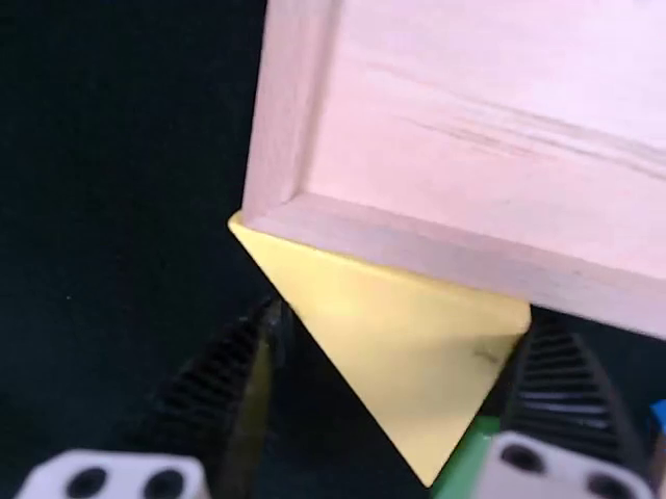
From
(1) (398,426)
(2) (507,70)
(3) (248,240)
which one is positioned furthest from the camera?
(1) (398,426)

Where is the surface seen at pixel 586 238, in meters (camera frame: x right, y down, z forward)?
(0.063, -0.001, 0.115)

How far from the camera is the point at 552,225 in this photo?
114 mm

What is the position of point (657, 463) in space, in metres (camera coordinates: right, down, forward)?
(0.099, 0.066, 0.140)

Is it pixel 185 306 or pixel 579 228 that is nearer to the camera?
pixel 579 228

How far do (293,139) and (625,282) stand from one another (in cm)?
8.9

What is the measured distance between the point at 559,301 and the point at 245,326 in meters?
0.080

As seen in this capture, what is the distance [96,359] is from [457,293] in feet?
0.372

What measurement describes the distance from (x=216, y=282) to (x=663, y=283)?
0.380 feet

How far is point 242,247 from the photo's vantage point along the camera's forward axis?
0.129 meters

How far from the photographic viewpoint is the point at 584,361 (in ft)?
0.325

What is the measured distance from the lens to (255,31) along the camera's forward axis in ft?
0.338

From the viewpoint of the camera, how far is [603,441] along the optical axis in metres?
0.079

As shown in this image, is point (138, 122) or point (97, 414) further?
point (97, 414)

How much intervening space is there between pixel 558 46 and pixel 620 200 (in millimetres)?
39

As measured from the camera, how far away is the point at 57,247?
0.133 metres

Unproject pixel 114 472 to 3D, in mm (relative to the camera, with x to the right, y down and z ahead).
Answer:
(-33, 36, 73)

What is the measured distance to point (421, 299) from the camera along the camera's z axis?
123 mm

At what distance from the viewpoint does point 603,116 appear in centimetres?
10.1

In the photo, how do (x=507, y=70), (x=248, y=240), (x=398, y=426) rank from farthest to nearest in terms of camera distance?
(x=398, y=426) → (x=248, y=240) → (x=507, y=70)

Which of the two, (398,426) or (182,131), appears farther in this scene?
(398,426)

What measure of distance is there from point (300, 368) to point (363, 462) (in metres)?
0.045

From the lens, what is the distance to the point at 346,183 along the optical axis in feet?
0.371
